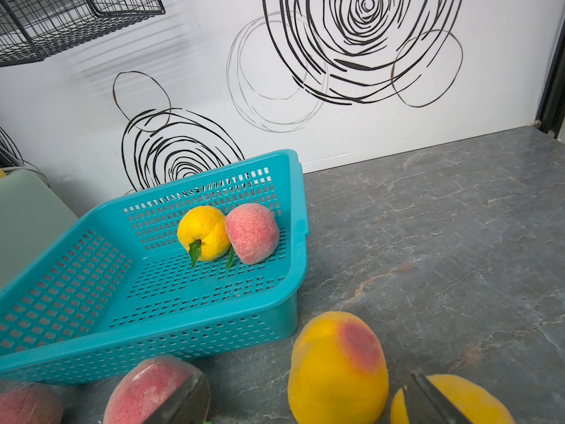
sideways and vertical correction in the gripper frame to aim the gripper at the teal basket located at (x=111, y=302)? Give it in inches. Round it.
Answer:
12 inches left; 7 inches down
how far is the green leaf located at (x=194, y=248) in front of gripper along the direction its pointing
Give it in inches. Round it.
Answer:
9 inches
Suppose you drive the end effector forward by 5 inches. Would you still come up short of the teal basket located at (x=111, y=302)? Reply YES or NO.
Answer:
YES
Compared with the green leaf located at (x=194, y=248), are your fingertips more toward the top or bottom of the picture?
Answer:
bottom
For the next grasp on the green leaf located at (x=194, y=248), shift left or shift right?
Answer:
left
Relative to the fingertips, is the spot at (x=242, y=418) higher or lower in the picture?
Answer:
lower
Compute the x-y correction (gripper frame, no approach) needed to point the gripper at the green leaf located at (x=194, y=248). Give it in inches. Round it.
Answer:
6 inches left; 4 inches down
